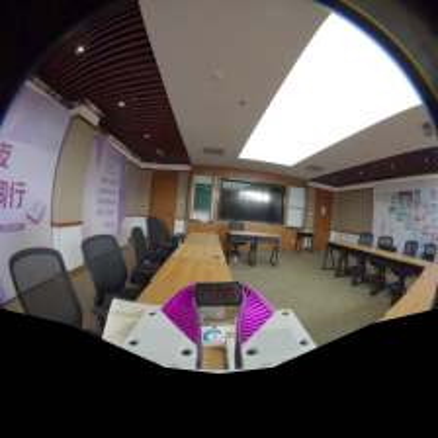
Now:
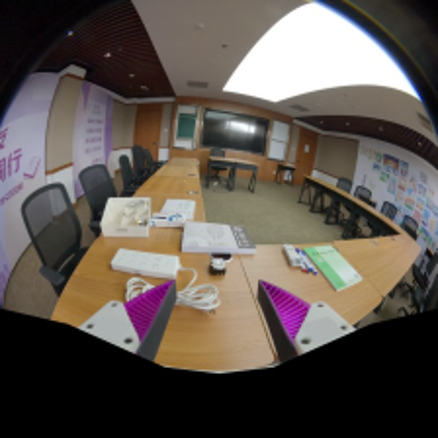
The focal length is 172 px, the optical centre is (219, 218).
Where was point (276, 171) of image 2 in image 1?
[296, 239]
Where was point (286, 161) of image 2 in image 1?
[304, 227]
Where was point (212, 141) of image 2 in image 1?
[229, 213]
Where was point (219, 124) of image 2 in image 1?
[236, 194]
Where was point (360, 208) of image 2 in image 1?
[388, 259]
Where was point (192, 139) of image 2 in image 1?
[209, 212]
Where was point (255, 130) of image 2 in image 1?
[271, 198]
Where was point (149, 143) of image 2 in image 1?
[165, 214]
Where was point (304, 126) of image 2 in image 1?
[319, 187]
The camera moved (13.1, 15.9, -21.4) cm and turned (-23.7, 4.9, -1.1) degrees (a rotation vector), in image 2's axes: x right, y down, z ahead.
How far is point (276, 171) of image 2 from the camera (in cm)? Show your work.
Match in image 1: (296, 239)
Lens distortion: too large to triangulate
Estimated depth ≈ 588.7 cm
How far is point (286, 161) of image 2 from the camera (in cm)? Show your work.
Match in image 1: (304, 227)
Lens distortion: too large to triangulate
Estimated depth ≈ 589.0 cm
